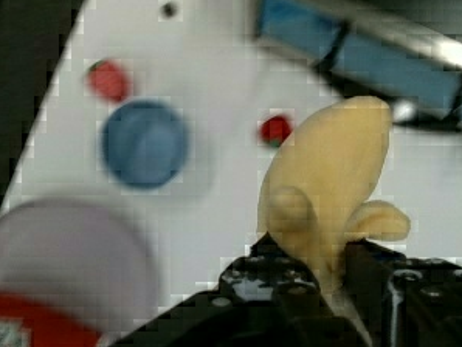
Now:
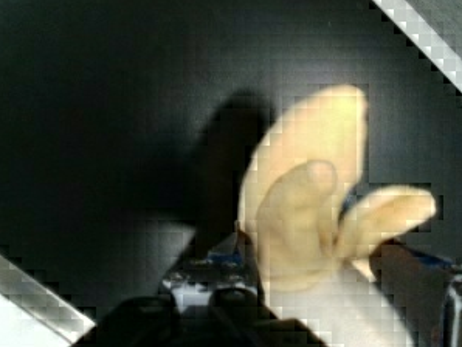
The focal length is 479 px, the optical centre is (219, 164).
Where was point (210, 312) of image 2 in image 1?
on the gripper
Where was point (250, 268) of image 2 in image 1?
on the gripper
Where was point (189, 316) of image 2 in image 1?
on the gripper
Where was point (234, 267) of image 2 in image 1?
on the gripper
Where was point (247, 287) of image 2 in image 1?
on the gripper
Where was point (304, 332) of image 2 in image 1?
on the gripper
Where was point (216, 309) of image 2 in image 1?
on the gripper
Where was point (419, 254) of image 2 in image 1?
on the gripper
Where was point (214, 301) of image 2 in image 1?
on the gripper
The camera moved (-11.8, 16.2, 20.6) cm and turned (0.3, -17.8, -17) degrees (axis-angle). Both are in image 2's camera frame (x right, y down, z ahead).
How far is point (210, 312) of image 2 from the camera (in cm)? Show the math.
Same point in image 1: it moves with the camera, so can't triangulate
Depth by eye ≈ 10.8 cm
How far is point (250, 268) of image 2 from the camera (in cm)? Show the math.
Same point in image 1: it moves with the camera, so can't triangulate
Depth by eye ≈ 13.0 cm
